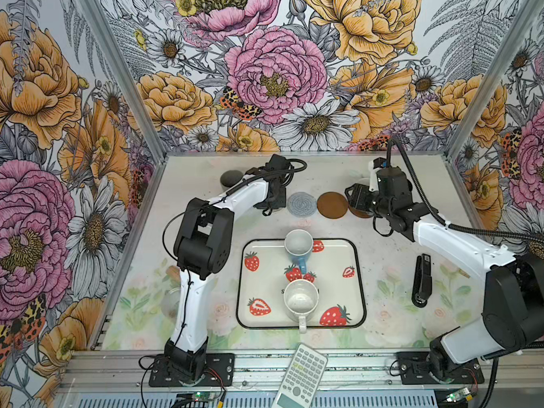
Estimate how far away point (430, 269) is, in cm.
88.2
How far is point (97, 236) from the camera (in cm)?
88.1
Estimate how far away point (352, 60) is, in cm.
99.1
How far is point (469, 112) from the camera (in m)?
1.121
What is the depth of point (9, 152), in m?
0.610
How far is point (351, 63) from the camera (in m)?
1.003
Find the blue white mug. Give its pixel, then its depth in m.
(299, 242), 0.928 m
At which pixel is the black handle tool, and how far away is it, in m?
(422, 288), 0.835 m
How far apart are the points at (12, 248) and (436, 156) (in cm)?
135.2
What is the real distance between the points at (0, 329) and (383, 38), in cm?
116.1
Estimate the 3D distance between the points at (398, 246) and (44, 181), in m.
0.971
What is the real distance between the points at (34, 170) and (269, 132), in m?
0.742
